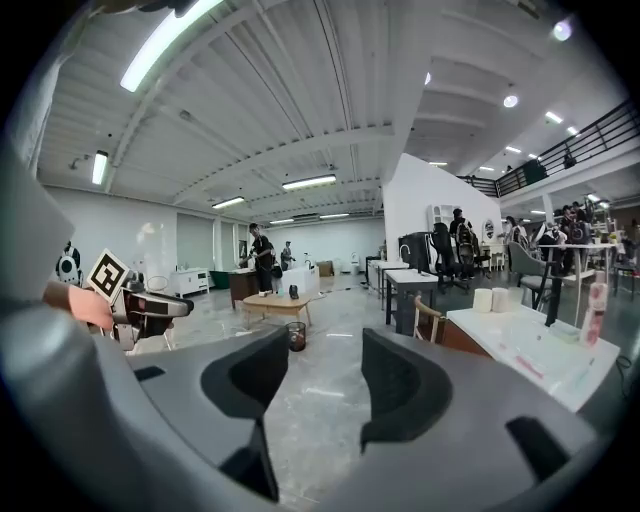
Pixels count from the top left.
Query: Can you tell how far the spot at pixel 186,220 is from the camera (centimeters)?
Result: About 413.1 cm.
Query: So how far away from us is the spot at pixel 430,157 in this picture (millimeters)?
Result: About 5900 mm.
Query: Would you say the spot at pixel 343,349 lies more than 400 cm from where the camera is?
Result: No.
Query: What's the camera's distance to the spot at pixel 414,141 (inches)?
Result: About 222.5 in.
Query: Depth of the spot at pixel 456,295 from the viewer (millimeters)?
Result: About 1945 mm.
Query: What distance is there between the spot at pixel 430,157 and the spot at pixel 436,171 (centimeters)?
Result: About 384.4 cm.
